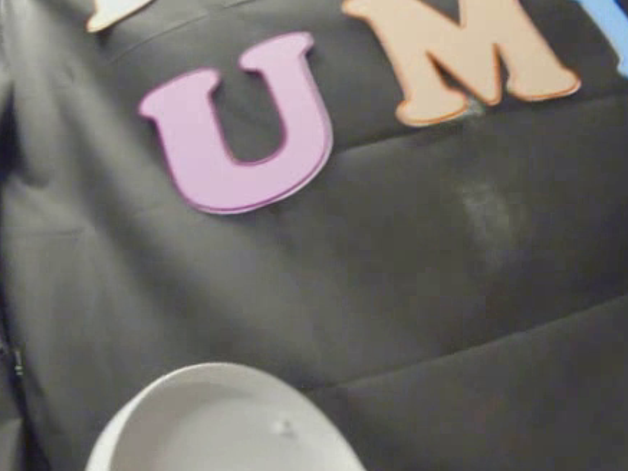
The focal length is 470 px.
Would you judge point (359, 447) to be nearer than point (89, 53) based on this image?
Yes

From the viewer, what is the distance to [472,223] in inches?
26.90

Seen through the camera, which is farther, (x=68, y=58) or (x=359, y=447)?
(x=68, y=58)

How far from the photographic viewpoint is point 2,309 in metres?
0.677

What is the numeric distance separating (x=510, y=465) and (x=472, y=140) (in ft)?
1.940

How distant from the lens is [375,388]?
65.9 cm

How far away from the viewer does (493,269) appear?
2.199 feet

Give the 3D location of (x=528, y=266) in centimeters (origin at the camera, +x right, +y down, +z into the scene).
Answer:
(32.6, 4.5, 66.5)

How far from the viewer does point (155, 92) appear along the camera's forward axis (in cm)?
78.1

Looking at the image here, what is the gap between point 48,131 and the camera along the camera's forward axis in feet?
2.589

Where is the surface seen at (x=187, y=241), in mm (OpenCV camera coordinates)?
(-199, 8, 724)

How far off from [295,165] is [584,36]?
62.6 cm

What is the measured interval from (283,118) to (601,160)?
0.527 metres

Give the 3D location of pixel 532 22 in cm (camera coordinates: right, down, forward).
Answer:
(39.4, -47.0, 72.0)

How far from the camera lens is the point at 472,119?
0.704 m

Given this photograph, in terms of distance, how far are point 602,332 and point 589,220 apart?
206 mm

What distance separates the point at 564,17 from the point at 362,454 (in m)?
0.969

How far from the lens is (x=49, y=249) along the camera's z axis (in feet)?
2.380

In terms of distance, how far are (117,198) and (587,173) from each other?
77.8cm

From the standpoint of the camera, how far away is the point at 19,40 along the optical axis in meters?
0.819

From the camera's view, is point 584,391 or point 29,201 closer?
point 584,391
